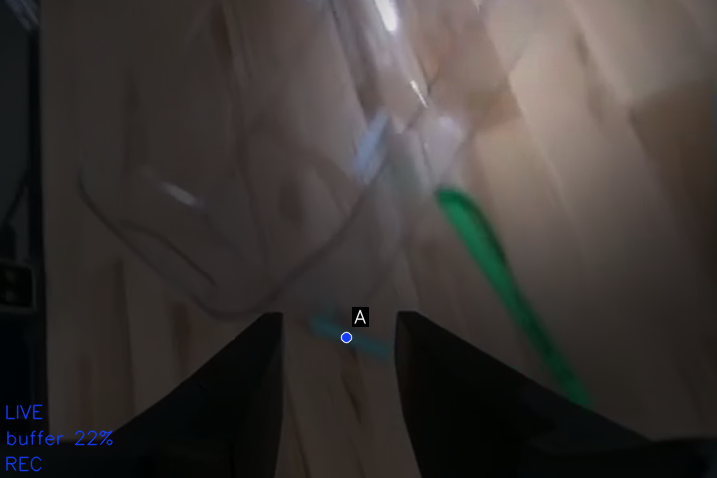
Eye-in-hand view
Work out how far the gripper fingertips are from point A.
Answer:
About 20.6 centimetres
